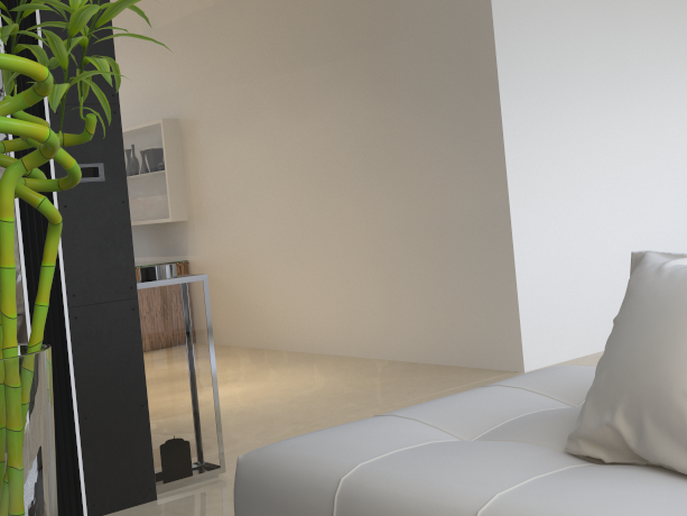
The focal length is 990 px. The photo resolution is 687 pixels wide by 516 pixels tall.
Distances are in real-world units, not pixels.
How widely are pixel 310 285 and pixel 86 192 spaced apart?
3.88m

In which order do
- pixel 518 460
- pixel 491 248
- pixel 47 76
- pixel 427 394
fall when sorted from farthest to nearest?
1. pixel 491 248
2. pixel 427 394
3. pixel 518 460
4. pixel 47 76

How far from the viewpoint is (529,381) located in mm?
3174

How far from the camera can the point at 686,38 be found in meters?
7.22

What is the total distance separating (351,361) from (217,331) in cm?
207

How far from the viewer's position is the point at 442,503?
7.00 feet

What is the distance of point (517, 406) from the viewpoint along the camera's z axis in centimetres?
289

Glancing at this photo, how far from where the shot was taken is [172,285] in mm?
4189

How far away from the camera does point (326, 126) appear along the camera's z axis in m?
7.34

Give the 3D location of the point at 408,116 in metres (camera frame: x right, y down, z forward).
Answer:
(0.44, -0.95, 6.62)

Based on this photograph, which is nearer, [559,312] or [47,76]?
[47,76]

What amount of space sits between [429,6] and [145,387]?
11.2ft

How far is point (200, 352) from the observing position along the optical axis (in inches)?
168

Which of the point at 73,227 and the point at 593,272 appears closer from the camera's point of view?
the point at 73,227

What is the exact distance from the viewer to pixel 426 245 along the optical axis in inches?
261

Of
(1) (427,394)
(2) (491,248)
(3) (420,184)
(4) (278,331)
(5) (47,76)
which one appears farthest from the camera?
(4) (278,331)

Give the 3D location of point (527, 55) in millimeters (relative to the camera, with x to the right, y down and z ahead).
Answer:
(1150, -1266, 6121)

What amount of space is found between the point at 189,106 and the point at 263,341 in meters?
2.23

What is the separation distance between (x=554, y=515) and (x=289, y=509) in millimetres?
817

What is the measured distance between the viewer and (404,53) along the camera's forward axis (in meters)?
6.59

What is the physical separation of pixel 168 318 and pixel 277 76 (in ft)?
13.0

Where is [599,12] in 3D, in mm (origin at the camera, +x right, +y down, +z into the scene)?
(1728, -1657, 6578)

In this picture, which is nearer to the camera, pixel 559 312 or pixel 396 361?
pixel 559 312
